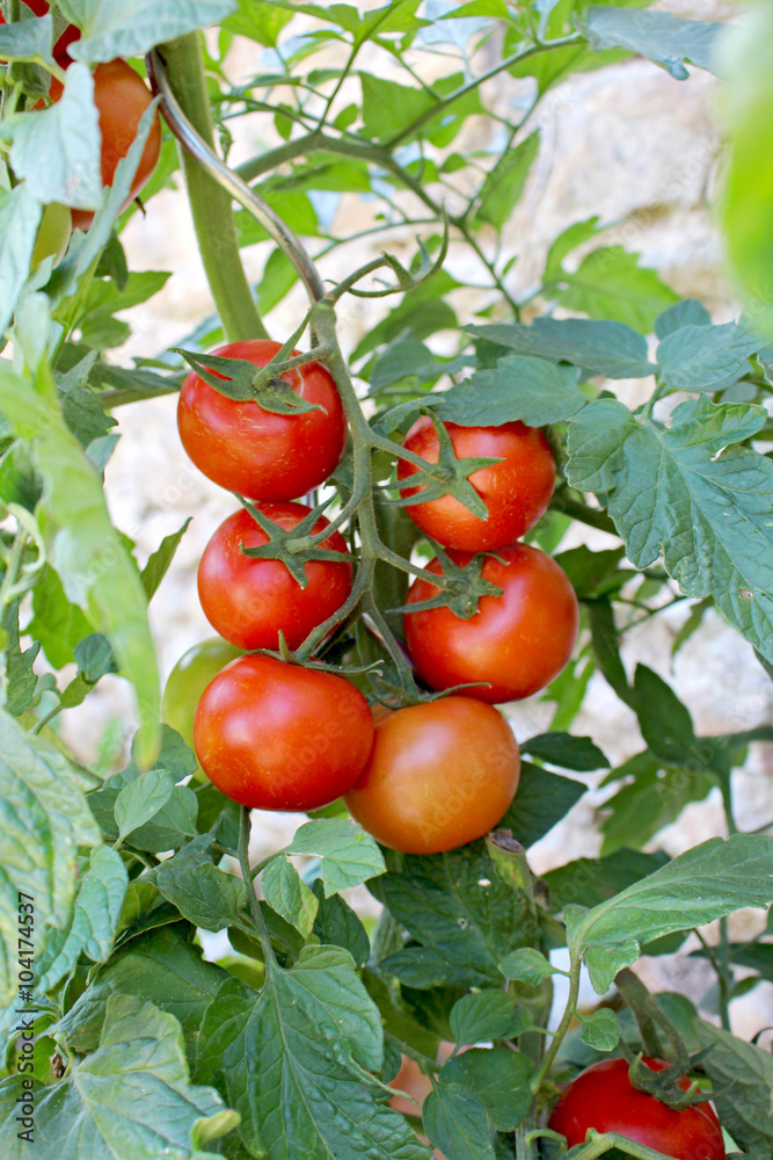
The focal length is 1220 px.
In reality, the red tomato at (282, 734) is 6.0 cm wide.
For the cluster of tomatoes at (450, 650), the width is 14.0 cm.
Along its longest axis, the green leaf at (575, 343) measures 7.5 cm.
The actual distance between the red tomato at (282, 734) and the green leaf at (575, 343) is close to 19.5 cm.
